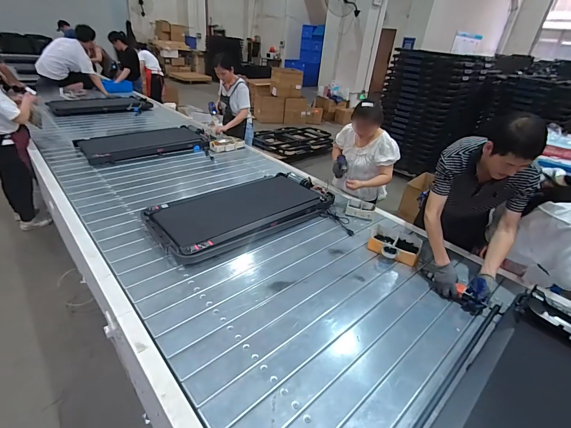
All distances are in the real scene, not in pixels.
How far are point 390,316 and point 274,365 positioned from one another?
54.8 centimetres

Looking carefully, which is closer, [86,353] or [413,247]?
[413,247]

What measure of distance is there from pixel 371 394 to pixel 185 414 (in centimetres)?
58.0

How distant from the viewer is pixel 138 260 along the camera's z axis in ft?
4.893

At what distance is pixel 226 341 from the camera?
3.603ft

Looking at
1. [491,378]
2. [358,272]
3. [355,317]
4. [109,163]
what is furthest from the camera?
[109,163]

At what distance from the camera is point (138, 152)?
8.658 ft

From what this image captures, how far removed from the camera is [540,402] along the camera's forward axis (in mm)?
948

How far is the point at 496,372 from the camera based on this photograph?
1.046 meters

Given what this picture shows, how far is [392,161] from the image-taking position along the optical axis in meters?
2.017

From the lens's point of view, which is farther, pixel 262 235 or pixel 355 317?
pixel 262 235

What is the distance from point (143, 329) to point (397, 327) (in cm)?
99.1

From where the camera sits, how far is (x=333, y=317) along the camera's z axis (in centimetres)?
124.9

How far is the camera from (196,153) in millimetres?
2770

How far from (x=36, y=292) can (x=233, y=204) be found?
1.548 m

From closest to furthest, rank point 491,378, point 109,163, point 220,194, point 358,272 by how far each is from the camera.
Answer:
point 491,378 < point 358,272 < point 220,194 < point 109,163

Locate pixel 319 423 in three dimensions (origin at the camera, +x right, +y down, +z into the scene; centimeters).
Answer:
(9.9, 61.8, 90.1)

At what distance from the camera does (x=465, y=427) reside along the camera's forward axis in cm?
87.6

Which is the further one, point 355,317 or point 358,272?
point 358,272

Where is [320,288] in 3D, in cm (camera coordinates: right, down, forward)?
(15.9, 33.8, 138.7)

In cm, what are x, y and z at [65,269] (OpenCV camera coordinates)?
(-171.4, 43.5, 237.6)

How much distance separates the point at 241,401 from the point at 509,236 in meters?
1.364

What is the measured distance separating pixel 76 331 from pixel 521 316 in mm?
2596
